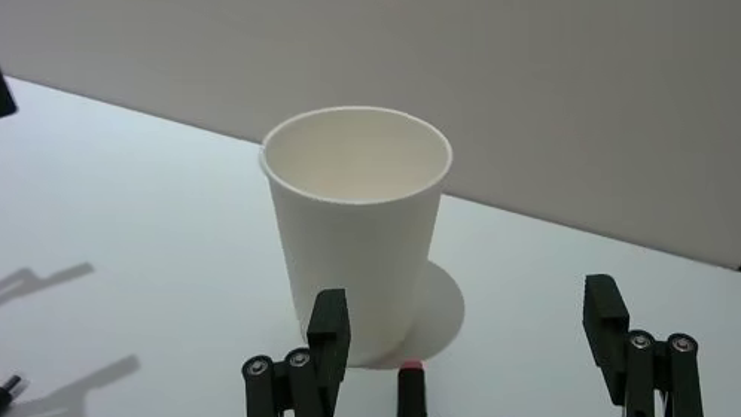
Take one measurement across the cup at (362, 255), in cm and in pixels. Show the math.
True size ~ 13.3 cm
Endpoints: (351, 105), (371, 368)
Apparent size = sqrt((371 - 351)**2 + (368 - 105)**2) = 264 px
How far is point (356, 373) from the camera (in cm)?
28.8
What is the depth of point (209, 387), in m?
0.278
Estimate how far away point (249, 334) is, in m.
0.307
